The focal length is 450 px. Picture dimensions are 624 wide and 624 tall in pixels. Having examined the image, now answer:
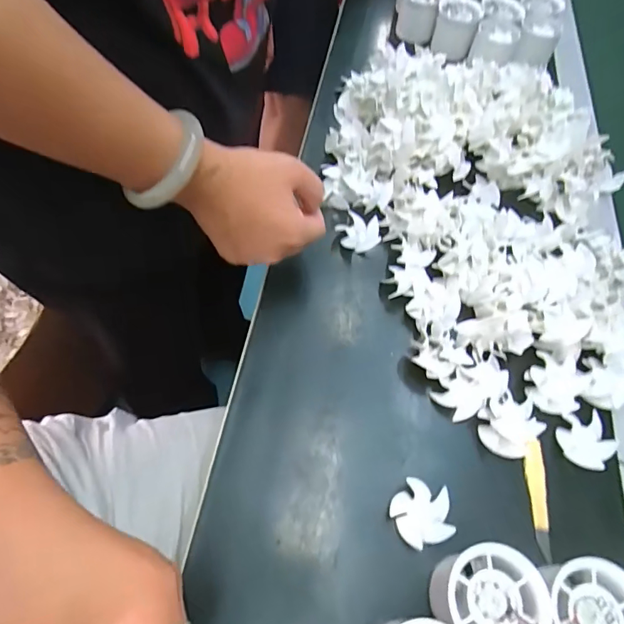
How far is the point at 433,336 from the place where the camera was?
36.6 centimetres

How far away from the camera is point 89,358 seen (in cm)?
72.7

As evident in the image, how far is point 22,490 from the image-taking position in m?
0.22

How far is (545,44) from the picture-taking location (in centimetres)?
53.5

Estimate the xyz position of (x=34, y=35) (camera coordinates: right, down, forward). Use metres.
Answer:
(-0.126, -0.126, 0.206)

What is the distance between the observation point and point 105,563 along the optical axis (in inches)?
8.12

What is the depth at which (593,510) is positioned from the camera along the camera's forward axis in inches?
12.94

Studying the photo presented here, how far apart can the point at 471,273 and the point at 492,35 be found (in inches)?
13.53

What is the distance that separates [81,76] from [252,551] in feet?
1.01

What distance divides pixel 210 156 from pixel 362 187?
18.9cm

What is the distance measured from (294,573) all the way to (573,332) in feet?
0.89

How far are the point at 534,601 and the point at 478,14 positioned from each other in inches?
23.99

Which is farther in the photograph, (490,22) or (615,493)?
(490,22)

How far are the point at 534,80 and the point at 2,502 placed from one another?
57.7 cm

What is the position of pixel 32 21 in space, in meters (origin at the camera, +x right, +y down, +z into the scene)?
(-0.125, -0.129, 0.202)

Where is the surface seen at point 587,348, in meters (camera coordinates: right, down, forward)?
(0.225, 0.030, 0.371)

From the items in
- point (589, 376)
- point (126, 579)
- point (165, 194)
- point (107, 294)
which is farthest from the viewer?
point (107, 294)

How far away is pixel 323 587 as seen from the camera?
0.31 m

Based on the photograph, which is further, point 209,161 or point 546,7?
point 546,7

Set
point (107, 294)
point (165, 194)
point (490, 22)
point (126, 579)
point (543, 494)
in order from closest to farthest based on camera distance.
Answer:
point (126, 579)
point (165, 194)
point (543, 494)
point (490, 22)
point (107, 294)

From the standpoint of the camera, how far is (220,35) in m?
0.32

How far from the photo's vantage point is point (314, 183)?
34.6cm

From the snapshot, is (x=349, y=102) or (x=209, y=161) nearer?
(x=209, y=161)
